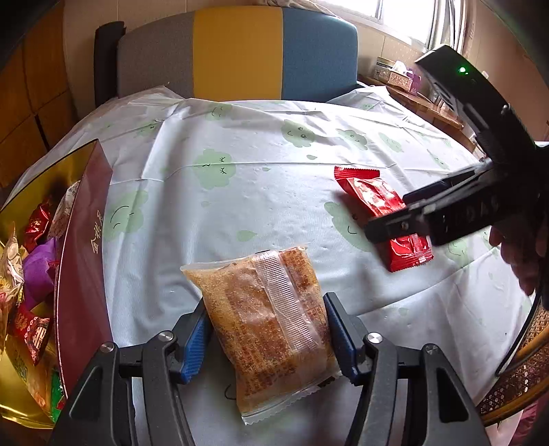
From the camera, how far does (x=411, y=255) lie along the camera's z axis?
0.467 feet

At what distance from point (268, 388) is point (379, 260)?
0.395 feet

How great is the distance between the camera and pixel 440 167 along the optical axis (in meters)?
0.28

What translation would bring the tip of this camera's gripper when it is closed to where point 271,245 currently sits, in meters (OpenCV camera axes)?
(0.002, -0.031, 0.017)

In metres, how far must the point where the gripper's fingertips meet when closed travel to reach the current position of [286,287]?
0.04

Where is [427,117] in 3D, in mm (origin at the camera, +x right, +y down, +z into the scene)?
(735, -571, 649)

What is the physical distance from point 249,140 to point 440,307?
266mm

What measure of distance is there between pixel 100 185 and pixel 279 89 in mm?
854

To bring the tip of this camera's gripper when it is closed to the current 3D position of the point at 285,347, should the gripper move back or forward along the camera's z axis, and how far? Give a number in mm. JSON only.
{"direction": "back", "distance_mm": 47}

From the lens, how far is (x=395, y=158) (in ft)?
0.86

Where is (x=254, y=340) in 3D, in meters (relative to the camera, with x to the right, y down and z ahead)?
(-0.006, 0.043, 0.083)

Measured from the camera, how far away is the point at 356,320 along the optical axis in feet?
0.28

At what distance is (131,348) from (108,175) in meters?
0.21

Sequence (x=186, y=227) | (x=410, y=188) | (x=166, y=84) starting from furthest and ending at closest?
(x=166, y=84) > (x=410, y=188) > (x=186, y=227)

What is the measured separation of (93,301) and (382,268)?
19.9 centimetres

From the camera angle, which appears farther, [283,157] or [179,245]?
[283,157]

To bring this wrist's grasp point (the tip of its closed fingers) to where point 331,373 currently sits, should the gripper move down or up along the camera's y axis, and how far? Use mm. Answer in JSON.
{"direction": "down", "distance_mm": 33}

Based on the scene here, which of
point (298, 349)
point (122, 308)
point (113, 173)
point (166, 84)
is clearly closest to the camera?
point (298, 349)

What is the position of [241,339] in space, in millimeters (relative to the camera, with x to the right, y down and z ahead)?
(-12, 43, 83)

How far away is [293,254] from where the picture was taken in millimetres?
109

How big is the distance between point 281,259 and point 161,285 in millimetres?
82

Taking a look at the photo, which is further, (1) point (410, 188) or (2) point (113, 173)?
(1) point (410, 188)

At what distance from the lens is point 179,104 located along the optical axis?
33.4cm

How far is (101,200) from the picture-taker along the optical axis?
0.479ft

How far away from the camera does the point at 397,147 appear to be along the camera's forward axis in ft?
0.96

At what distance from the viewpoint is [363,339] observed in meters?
0.07
